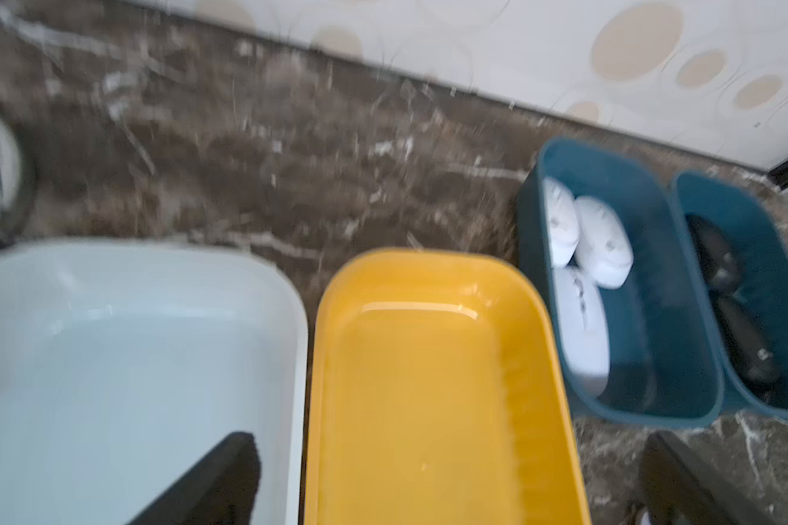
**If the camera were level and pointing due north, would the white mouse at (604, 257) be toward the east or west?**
East

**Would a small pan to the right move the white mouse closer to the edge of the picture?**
No

